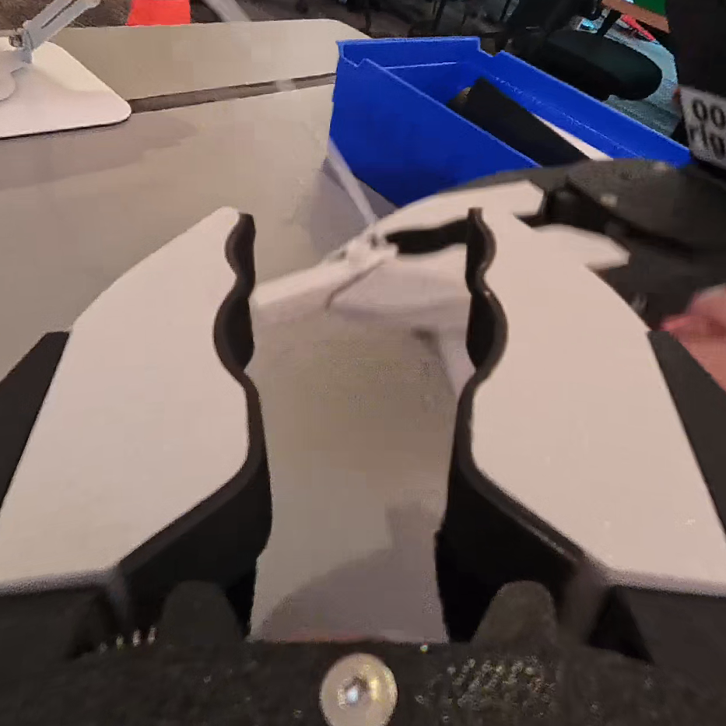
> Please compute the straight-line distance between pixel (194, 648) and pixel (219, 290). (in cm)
5.6 centimetres
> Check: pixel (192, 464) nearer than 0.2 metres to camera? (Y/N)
Y
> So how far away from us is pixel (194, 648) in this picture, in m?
0.057 metres
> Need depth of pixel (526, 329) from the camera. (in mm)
92 millimetres
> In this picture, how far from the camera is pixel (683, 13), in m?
0.187 metres
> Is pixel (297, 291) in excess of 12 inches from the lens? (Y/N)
N
